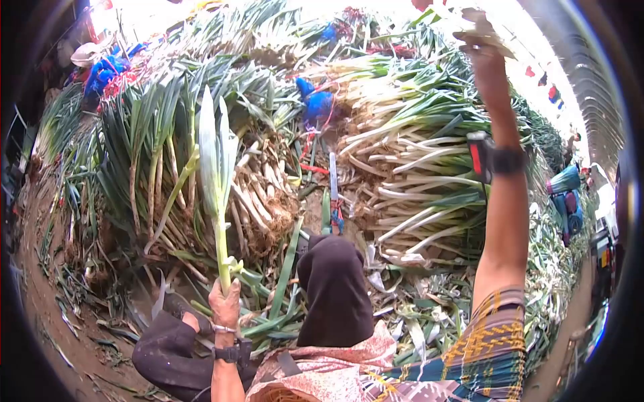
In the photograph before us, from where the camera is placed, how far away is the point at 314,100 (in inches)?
41.23

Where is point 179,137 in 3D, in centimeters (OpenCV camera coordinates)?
(-52.6, -22.3, 63.4)

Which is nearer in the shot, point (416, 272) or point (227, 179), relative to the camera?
point (227, 179)

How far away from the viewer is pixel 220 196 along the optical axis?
0.446 meters

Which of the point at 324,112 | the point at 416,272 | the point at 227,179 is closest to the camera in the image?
the point at 227,179

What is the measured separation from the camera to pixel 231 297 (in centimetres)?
35.4

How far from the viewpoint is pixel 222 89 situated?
72.0cm

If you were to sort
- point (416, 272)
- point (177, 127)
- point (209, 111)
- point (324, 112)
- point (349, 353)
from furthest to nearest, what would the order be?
1. point (324, 112)
2. point (416, 272)
3. point (177, 127)
4. point (209, 111)
5. point (349, 353)

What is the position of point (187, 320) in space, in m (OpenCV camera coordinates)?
(-0.454, 0.436, 0.516)

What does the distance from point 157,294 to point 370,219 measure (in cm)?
97.1

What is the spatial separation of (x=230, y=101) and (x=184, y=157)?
0.958 ft

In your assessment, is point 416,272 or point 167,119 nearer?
point 167,119

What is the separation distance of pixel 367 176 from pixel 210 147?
696 mm

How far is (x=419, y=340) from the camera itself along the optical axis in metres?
0.627

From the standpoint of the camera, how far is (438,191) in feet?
2.725

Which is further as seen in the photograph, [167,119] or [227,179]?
[167,119]

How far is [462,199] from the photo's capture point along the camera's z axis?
2.623ft

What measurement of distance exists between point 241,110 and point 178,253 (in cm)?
65.7

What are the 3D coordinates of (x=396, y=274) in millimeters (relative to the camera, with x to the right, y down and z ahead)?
(344, 345, 812)

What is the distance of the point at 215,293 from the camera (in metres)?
0.343

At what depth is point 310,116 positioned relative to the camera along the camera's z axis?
105.5 centimetres

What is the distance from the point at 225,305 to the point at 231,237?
0.474 m

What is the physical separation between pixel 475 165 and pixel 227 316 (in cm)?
49.3
